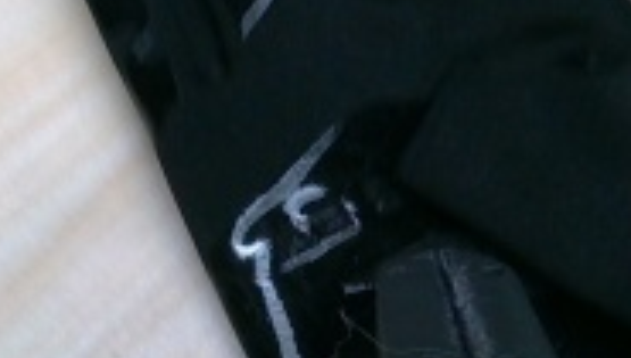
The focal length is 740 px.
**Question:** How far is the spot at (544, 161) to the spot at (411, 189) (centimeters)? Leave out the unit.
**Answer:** 2.2

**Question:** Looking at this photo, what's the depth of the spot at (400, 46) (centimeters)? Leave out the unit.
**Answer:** 13.5

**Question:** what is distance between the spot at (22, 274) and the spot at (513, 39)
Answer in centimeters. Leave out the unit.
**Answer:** 9.7

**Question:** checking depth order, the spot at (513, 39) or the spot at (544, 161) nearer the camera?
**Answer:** spot at (544, 161)

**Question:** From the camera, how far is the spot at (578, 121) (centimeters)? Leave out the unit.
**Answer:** 12.2

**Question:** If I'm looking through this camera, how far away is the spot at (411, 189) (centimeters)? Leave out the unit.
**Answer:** 11.6

